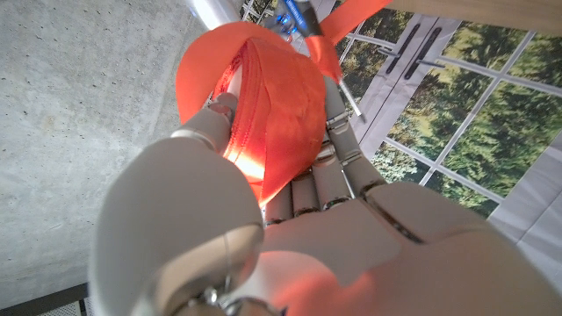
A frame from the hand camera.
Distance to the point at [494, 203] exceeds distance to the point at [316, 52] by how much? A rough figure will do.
Roughly 4 inches.

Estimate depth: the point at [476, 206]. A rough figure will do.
Roughly 15 inches.

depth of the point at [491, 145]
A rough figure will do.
Roughly 15 inches.

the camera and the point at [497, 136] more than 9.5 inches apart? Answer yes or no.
Yes.

